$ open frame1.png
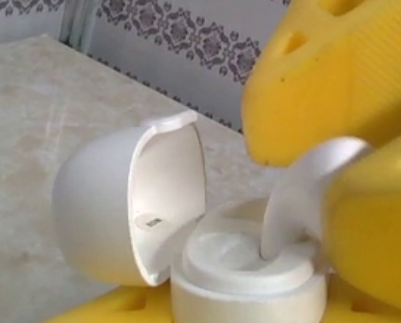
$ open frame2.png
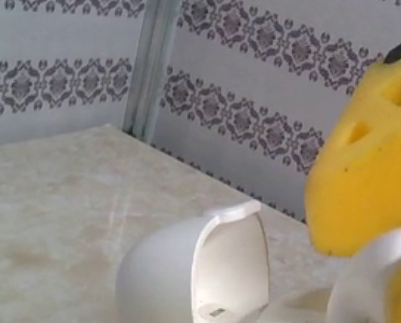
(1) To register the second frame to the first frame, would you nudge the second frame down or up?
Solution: up
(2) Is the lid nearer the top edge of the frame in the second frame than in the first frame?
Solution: no
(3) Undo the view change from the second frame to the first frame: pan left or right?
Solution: left
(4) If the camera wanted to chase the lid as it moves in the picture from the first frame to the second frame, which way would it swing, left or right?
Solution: right
